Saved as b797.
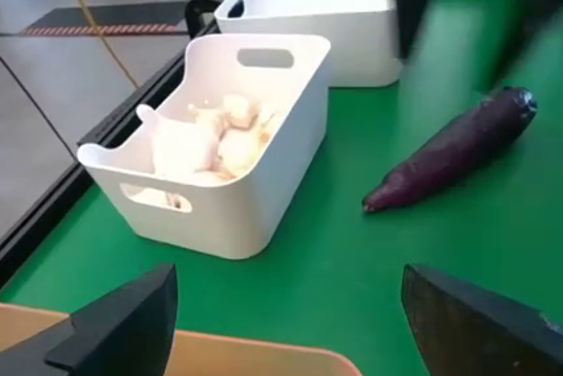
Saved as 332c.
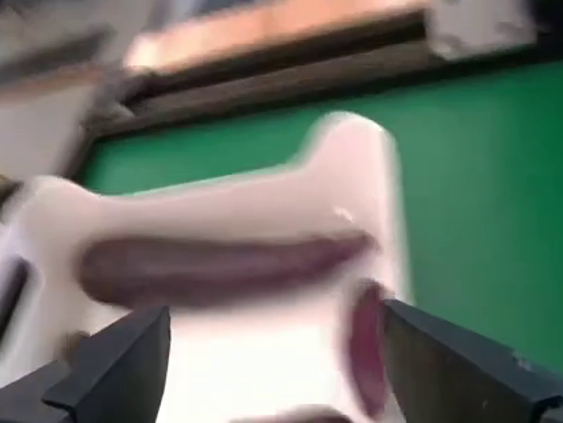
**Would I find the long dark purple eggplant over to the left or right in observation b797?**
right

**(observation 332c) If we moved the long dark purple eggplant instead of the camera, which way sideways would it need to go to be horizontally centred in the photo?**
right

